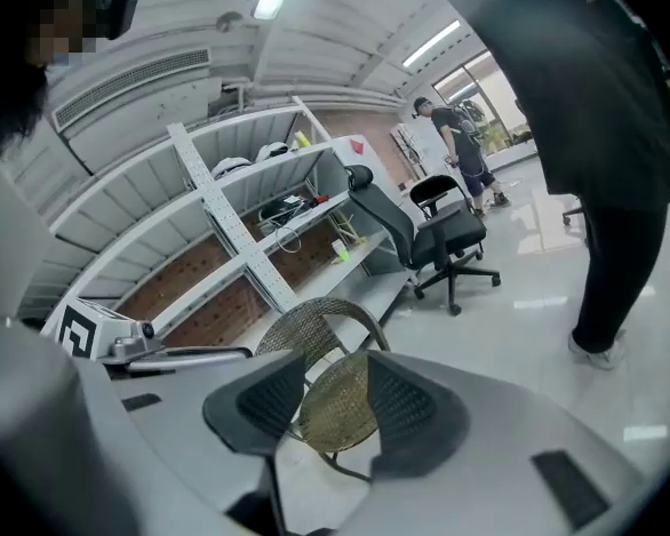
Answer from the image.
1. Not the pixel distance, the real one: how far is point [215, 233] from the chair at [330, 404]? I need it in cm. Format: JSON
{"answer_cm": 141.2}
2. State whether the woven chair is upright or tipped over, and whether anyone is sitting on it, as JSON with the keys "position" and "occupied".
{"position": "upright", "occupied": false}
3. How far away from the viewer does the chair at [330, 404] sit? I need it in cm. Format: JSON
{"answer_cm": 52.8}
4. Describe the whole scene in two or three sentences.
A wide, tilted view shows an indoor workspace with a glossy pale floor, metal shelving, a woven chair and a black office chair. One person in dark clothes stands close by on the right, and another person wearing a cap and shorts is further back near the windows. Dark gripper jaws are visible at the bottom of the view.
5. Depth to point [392, 341], please. I need it in cm. Format: JSON
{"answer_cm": 112.6}
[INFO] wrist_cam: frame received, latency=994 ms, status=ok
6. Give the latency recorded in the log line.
994 ms
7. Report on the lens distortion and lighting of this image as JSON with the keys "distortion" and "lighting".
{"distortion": "strong fisheye curvature", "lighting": "bright, with ceiling lights and windows"}
